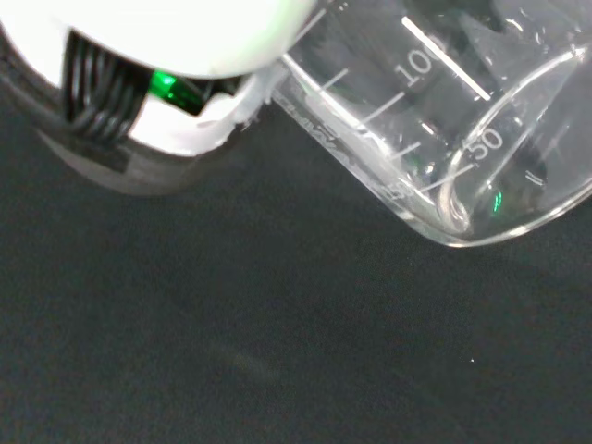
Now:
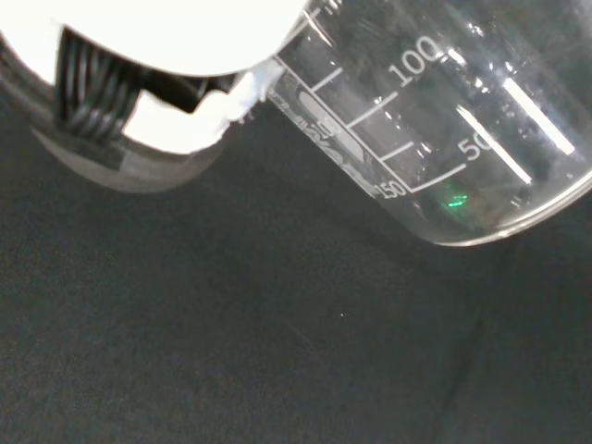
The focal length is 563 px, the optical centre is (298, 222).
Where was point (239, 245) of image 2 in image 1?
[325, 287]
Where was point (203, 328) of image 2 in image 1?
[297, 389]
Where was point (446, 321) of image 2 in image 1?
out of view
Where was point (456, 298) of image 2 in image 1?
out of view
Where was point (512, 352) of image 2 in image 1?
out of view
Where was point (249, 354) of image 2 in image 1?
[359, 418]
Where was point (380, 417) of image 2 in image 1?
out of view
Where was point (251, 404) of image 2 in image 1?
out of view
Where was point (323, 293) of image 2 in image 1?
[440, 334]
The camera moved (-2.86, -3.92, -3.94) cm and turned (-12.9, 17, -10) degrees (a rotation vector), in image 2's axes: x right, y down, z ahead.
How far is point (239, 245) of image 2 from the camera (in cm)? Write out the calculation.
Same point in image 1: (325, 287)
Lens distortion: small
Without the rotation = (325, 287) rotated by (12.9, -17, 10) degrees = (154, 148)
Shift in y = 148 - 245 = -97 px
Pixels from centre = 148 - 222 = -74 px
Depth = (focal length * move down - pixels from centre * move ahead) / shift = (563 * (-3.92) - (-74) * (-3.94)) / (-97) = (-2206.96 - 291.56) / (-97) = -2498.52 / (-97) = 25.8 cm
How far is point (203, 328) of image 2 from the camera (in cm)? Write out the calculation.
Same point in image 1: (297, 389)
Lens distortion: small
Without the rotation = (297, 389) rotated by (12.9, -17, 10) degrees = (110, 245)
Shift in x = 110 - 203 = -93 px
Pixels from centre = 110 - 298 = -188 px
Depth = (focal length * move right - pixels from centre * move ahead) / shift = (563 * (-2.86) - (-188) * (-3.94)) / (-93) = (-1610.18 - 740.72) / (-93) = -2350.9 / (-93) = 25.3 cm
